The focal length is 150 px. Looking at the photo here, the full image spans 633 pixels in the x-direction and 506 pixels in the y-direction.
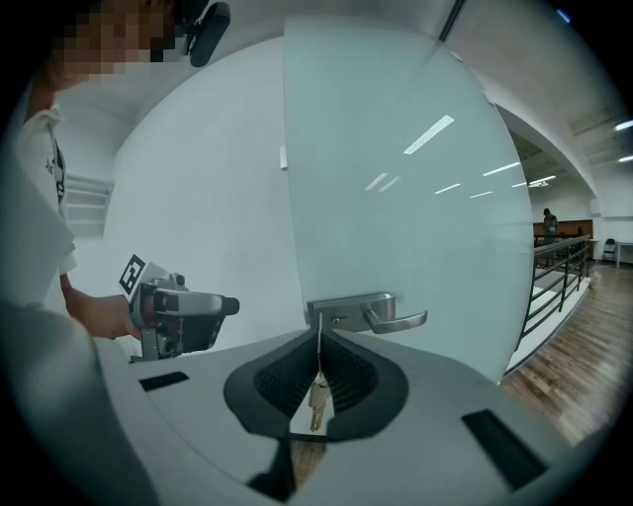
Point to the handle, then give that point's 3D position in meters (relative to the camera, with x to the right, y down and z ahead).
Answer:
(401, 324), at (0.141, 0.125, 0.228)

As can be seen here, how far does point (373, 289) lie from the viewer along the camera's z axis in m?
0.29

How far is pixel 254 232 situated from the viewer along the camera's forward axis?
0.45 metres

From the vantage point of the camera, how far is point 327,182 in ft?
0.90

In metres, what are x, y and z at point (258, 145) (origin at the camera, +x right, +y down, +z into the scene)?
(-0.216, -0.379, 0.434)

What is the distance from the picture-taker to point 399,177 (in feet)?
0.90

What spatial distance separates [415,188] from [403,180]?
0.03 metres

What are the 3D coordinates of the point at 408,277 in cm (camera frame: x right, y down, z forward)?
(18.8, 5.0, 28.7)

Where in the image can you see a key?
(316,401)

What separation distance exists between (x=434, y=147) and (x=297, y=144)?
0.34 m

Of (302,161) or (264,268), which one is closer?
(302,161)

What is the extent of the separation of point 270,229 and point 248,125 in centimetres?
43.3

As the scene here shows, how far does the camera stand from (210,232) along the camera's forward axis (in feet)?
1.49

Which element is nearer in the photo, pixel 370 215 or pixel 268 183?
pixel 370 215

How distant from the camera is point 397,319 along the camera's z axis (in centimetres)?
23.3

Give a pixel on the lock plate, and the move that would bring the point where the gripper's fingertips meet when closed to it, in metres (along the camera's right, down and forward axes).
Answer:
(346, 311), offset (0.058, 0.059, 0.167)

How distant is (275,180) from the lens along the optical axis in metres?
0.44

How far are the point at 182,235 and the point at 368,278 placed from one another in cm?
66.8

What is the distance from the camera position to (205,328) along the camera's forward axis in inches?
6.82
